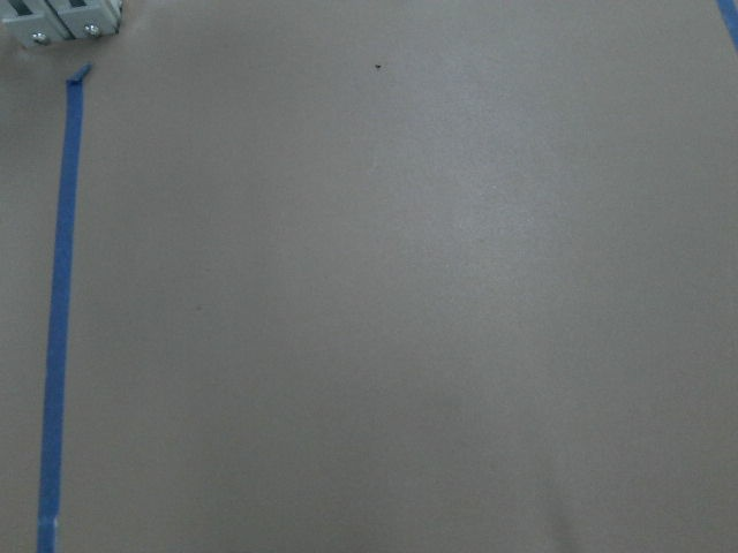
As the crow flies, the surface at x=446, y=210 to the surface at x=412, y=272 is 41 millimetres.
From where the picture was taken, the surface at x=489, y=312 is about 269 millimetres away.
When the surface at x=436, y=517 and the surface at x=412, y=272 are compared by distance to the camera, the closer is the surface at x=436, y=517.
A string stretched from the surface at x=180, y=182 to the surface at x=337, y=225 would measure 95 millimetres.
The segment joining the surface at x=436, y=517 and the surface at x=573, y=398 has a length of 85 millimetres.
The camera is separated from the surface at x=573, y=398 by 253 millimetres.
